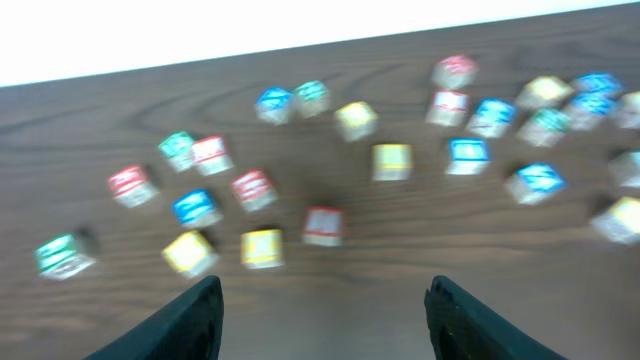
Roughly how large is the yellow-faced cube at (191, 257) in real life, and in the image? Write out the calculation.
Actual span ≈ 4.3 cm
Edge pixels: (176, 239), (203, 270)
Span in pixels = √((203 − 176)² + (270 − 239)²) = 41 px
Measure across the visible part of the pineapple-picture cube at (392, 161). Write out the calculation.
Actual span ≈ 4.1 cm
Edge pixels: (392, 144), (392, 180)
Span in pixels = 180 − 144 = 36 px
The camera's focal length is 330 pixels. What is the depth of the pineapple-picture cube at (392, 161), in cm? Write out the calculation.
Distance = focal length × actual span / span in pixels = 330 × 4.1 / 36 = 37.6 cm
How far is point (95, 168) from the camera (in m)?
0.399
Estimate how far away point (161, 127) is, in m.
0.424
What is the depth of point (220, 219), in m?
0.363
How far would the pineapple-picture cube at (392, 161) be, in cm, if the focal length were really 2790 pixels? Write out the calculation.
Distance = focal length × actual span / span in pixels = 2790 × 4.1 / 36 = 317.7 cm
